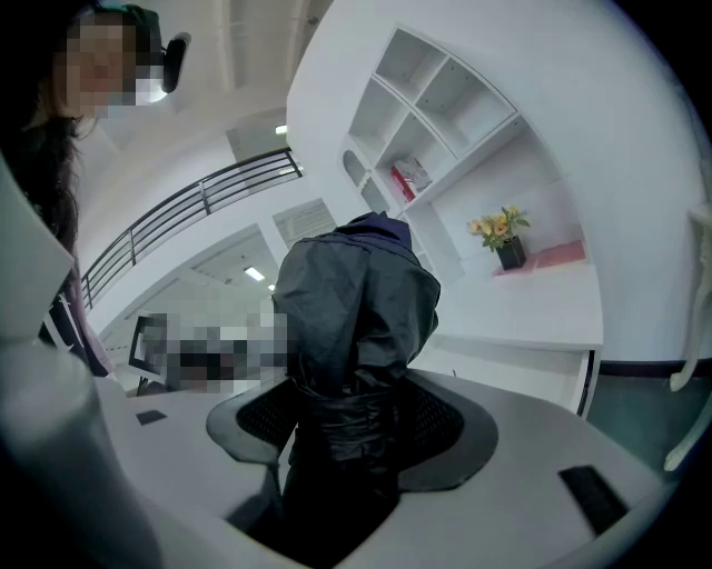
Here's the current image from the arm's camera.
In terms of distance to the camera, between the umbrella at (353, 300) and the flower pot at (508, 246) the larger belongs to the flower pot.
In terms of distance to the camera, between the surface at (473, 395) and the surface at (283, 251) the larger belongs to the surface at (283, 251).
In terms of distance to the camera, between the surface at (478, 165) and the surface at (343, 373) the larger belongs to the surface at (478, 165).
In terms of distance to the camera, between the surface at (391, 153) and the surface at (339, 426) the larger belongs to the surface at (391, 153).
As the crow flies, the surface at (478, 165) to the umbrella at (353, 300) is 38.5 inches.
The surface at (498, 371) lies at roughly 14.6 inches from the camera.
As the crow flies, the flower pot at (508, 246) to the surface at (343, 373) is 32.1 inches.
